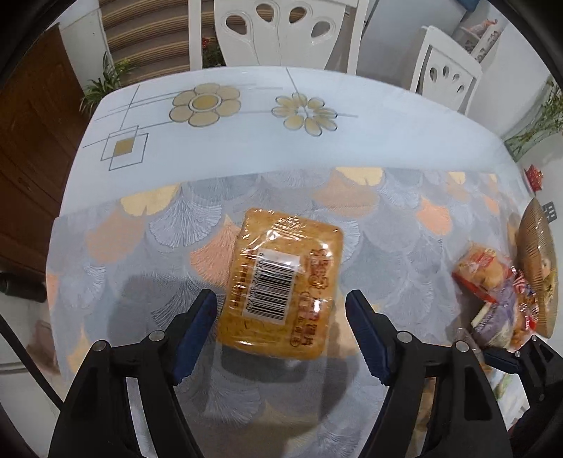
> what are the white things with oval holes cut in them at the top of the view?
they look like the backs of white chairs.
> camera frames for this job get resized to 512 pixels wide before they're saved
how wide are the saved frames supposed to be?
512 pixels
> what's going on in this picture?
a black two-fingered gripper is positioned by an orange-brown package with a barcode on a patterned table, with white chairs behind it and some colorful wrapped items off to the right.
> Are the camera and the barcode seen at (281,282) less than 8 in apart? Return a boolean.
True
> the depth at the spot at (135,243)? Report lengths in inches.
It's 5.2 in away.
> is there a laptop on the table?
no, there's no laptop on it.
> How much distance separates the camera from the table seen at (246,140)? Report lengths in inches.
Depth: 7.6 in.
